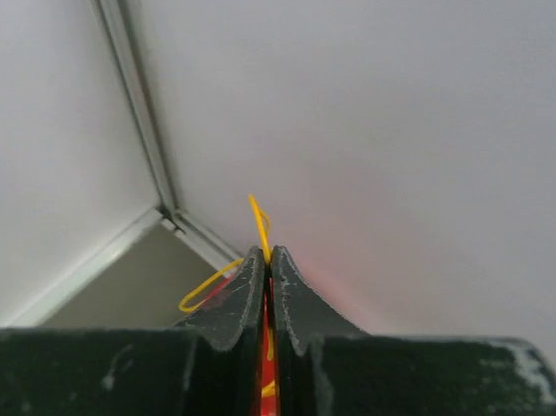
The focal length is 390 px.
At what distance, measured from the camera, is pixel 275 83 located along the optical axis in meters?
0.308

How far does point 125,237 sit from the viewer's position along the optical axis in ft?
1.966

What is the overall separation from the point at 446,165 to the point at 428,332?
0.224 meters

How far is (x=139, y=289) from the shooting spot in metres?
0.550

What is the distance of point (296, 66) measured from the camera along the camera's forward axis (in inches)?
11.11

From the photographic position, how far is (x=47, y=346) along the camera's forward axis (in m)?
0.033

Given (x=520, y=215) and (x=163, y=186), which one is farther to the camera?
(x=163, y=186)

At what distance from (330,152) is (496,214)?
5.15 inches

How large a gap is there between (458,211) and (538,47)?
0.126 metres

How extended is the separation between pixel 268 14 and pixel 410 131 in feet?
0.409

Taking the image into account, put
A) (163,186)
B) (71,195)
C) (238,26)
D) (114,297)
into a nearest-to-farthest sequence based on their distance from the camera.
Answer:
(238,26), (71,195), (114,297), (163,186)

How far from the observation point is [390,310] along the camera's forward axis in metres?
0.429

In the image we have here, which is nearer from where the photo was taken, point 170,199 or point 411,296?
point 411,296

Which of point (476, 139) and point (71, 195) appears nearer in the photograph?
point (476, 139)

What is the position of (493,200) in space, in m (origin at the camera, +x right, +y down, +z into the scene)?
(0.137, -0.005, 0.247)

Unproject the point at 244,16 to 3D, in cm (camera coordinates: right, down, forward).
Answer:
(-2.4, -13.9, 28.1)

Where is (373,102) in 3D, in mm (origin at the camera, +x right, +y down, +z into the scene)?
(63, -70, 259)

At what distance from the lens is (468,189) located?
255 mm

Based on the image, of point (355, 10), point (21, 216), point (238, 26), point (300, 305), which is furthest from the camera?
point (21, 216)

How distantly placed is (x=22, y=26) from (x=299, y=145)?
9.87 inches

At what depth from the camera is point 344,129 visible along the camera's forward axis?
29.4 cm

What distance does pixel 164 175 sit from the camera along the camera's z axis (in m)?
0.563

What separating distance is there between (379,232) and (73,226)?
39.5 centimetres
